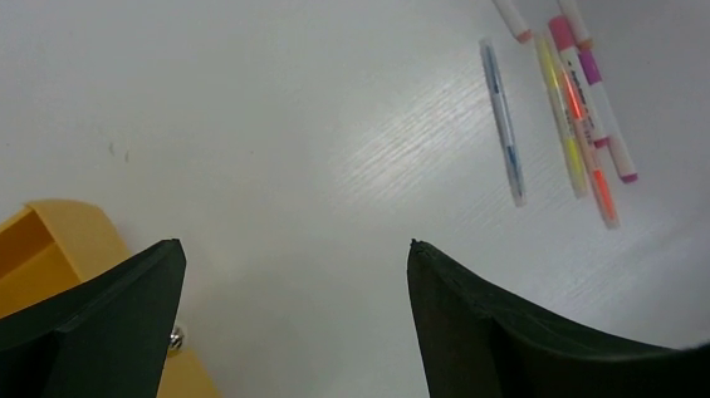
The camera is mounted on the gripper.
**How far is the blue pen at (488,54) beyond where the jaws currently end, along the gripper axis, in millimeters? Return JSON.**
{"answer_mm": 296}

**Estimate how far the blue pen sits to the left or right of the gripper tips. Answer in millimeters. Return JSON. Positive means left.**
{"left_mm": -168}

